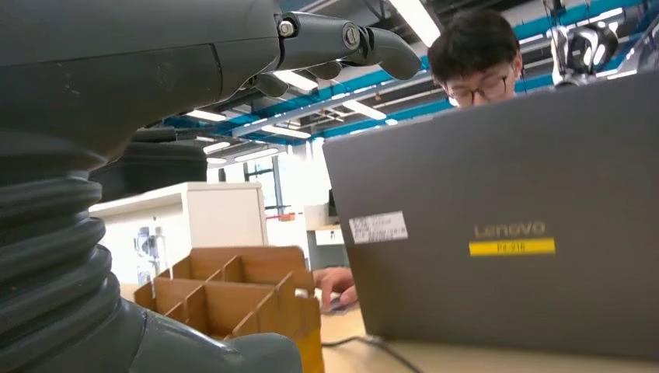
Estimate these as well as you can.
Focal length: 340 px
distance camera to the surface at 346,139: 0.344 meters
